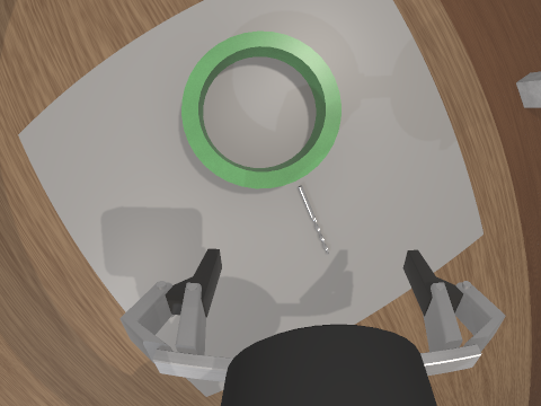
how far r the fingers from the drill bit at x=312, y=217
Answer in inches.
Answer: 2.3
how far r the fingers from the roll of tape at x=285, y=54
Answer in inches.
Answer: 4.9
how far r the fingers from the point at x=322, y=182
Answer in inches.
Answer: 2.8
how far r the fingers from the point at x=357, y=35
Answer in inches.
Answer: 6.3
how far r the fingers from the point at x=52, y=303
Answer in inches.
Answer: 9.1
